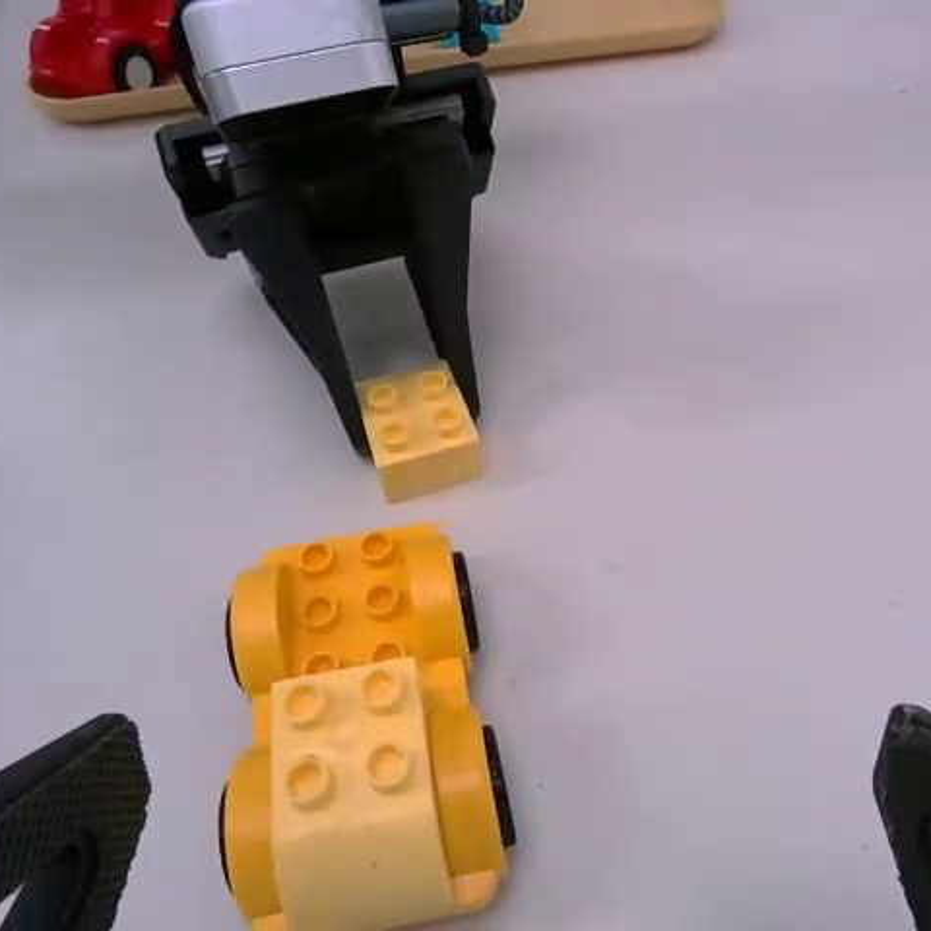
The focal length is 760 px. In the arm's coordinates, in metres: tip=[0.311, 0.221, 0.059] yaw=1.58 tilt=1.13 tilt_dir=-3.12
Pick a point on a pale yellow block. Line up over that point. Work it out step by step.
Pale yellow block: at (355, 823)
Where the gripper would land: (522, 901)
Gap right in the picture ≈ -0.031 m
Gap up in the picture ≈ 0.007 m
Picture right, in the arm's axes = (cos(yaw), sin(yaw)) = (cos(1.58), sin(1.58)) = (-0.009, 1.000)
Picture up, in the arm's axes = (-sin(yaw), cos(yaw)) = (-1.000, -0.009)
Move = gap right * picture right + gap up * picture up = -0.031 * (-0.009, 1.000) + 0.007 * (-1.000, -0.009) = (-0.007, -0.031) m
New position = tip + move = (0.311, 0.221) + (-0.007, -0.031) = (0.304, 0.190) m
Length of the move = sqrt((-0.007)^2 + (-0.031)^2) = 0.032 m
Lined up before moving (within 0.02 m)? 0.032 >= 0.02, so no
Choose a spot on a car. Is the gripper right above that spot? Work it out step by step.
Car: at (101, 47)
Where the gripper would land: (522, 901)
Gap right in the picture ≈ -0.203 m
Gap up in the picture ≈ 0.373 m
Picture right, in the arm's axes = (cos(yaw), sin(yaw)) = (cos(1.58), sin(1.58)) = (-0.009, 1.000)
Picture up, in the arm's axes = (-sin(yaw), cos(yaw)) = (-1.000, -0.009)
Move = gap right * picture right + gap up * picture up = -0.203 * (-0.009, 1.000) + 0.373 * (-1.000, -0.009) = (-0.371, -0.206) m
New position = tip + move = (0.311, 0.221) + (-0.371, -0.206) = (-0.060, 0.015) m
Length of the move = sqrt((-0.371)^2 + (-0.206)^2) = 0.424 m
Lined up (within 0.02 m)? 0.424 >= 0.02, so no
